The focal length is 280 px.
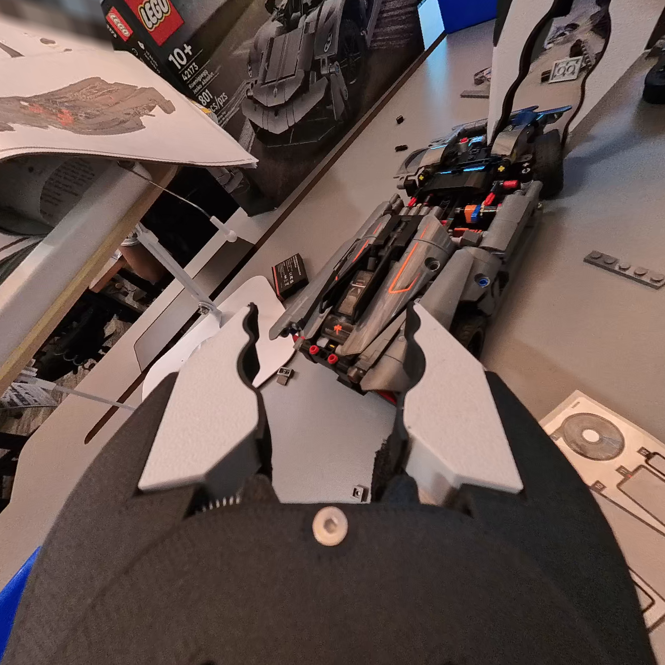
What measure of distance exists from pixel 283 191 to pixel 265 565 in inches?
19.38

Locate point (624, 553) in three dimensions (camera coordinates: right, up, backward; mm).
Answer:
(126, -95, -120)

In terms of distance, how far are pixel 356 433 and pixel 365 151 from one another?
39.8 cm

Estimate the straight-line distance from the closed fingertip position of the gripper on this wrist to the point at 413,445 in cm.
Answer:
9.6

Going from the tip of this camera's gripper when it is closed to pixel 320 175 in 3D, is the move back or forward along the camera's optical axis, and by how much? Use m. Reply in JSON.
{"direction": "forward", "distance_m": 0.288}

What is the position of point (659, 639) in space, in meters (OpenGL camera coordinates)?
(0.125, -0.117, -0.106)

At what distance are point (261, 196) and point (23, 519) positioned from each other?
559mm

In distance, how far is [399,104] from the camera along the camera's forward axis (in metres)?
0.429

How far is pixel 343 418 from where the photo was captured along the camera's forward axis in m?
0.217

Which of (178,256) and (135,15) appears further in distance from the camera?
(178,256)

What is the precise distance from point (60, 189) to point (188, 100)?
0.172 m

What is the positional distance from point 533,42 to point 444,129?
0.526 feet

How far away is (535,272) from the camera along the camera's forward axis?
0.199 m

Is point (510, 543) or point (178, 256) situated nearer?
point (510, 543)

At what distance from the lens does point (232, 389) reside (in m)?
0.082

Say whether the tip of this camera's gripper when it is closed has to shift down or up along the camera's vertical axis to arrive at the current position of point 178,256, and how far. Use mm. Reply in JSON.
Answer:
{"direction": "up", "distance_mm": 236}

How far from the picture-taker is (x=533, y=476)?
6.1 centimetres

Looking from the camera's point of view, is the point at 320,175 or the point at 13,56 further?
the point at 320,175

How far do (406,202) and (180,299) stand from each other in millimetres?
387

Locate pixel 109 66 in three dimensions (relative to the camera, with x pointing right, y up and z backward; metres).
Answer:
(-0.215, 0.257, -0.269)

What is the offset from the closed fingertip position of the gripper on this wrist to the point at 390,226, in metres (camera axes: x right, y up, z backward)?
(0.040, 0.057, -0.041)

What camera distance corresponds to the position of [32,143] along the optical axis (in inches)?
6.12

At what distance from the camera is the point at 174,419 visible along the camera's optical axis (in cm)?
7.3

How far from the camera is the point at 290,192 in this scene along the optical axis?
461 millimetres

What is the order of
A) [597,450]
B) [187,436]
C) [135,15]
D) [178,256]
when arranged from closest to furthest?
[187,436]
[597,450]
[135,15]
[178,256]

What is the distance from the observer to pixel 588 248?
0.190 m

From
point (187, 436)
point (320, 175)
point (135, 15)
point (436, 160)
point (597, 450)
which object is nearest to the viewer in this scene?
point (187, 436)
